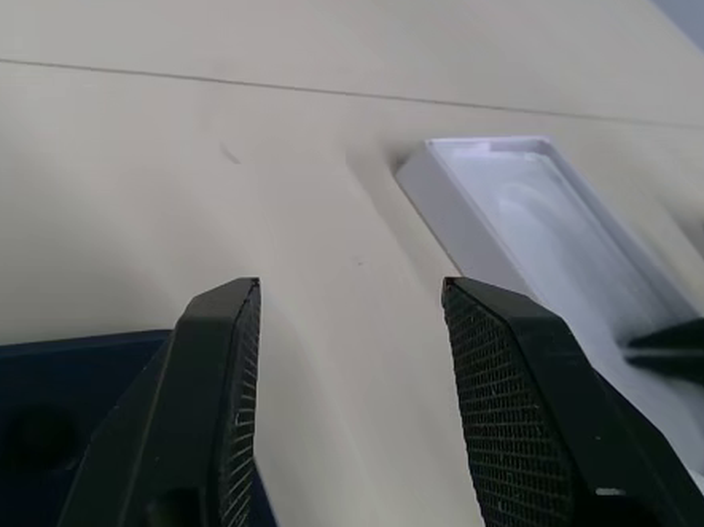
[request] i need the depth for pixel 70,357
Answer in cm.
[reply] 12.6 cm
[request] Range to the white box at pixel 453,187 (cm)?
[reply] 23.0 cm
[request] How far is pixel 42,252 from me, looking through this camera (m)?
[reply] 0.147 m
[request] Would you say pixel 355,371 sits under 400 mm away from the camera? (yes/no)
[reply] yes
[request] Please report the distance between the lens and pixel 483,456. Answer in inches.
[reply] 3.4 in
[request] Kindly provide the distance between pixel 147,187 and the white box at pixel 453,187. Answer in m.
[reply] 0.109 m
